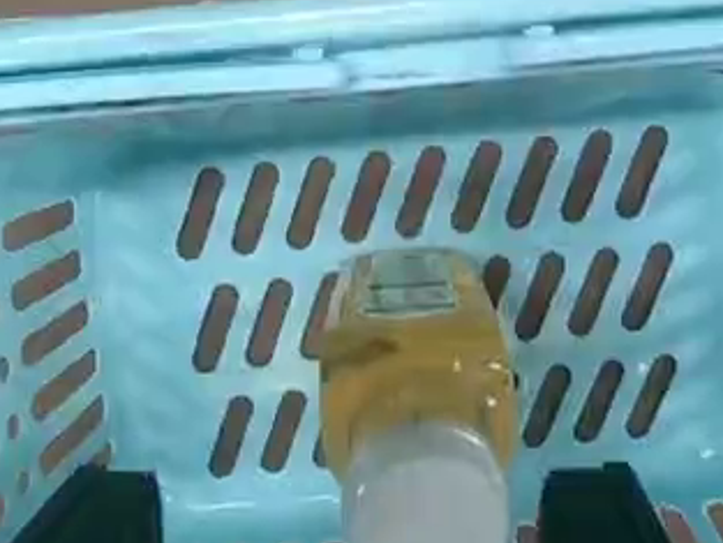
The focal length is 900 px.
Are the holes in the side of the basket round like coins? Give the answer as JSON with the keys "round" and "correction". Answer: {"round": false, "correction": "The holes are long slanted slots with rounded ends."}
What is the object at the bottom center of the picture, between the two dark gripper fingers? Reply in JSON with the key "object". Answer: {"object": "yellow bottle with a white cap"}
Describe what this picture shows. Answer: A yellow bottle with a white cap sits in a light blue plastic basket with slotted sides, with two dark gripper fingers at the bottom edge of the view.
How far off is the blue basket at (361, 56) from whoever took this picture in cm? Answer: 17.7 cm
Where along the depth axis is pixel (225, 192), counting from the camera in cm? Answer: 35.3 cm
What's the camera depth reading for the juice bottle at (412, 403) in cm? Answer: 23.2 cm
If I'm looking through this camera, how far away is pixel (352, 400) in cm? Answer: 25.2 cm
